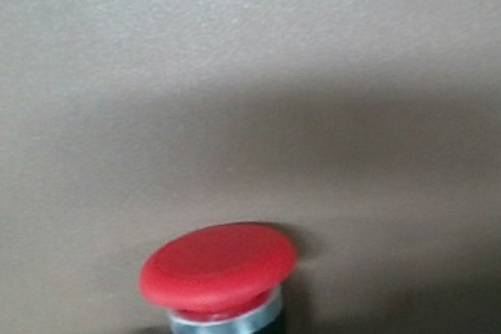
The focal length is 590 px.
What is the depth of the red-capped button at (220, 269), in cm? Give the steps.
Physical size ≈ 3.7 cm
Endpoints: (141, 269), (292, 269)
Apparent size = 292 − 141 = 151 px
Depth = focal length × physical size ÷ apparent size = 590 × 3.7 ÷ 151 = 14.5 cm
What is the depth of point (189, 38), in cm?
15.7
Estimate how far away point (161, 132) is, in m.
0.162
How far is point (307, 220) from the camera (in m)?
0.165
